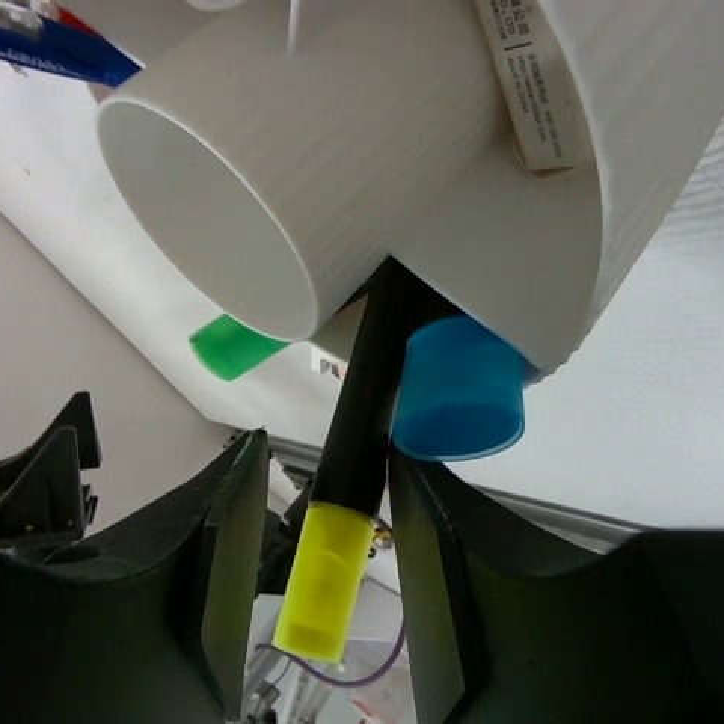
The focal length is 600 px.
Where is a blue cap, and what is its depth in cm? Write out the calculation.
Position in the image: (457, 389)
Edge pixels: (400, 385), (522, 391)
Size in the image = √((522 - 400)² + (391 - 385)²) = 122 px
Real size ≈ 2.6 cm
Depth = focal length × real size / size in the image = 600 × 2.6 / 122 = 12.8 cm
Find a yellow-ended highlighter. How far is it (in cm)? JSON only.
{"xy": [340, 561], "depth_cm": 12.6}
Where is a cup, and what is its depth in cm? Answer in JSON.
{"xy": [245, 166], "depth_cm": 9.7}
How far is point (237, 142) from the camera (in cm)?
9.8
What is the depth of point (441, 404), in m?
0.120
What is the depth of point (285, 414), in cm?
64.7
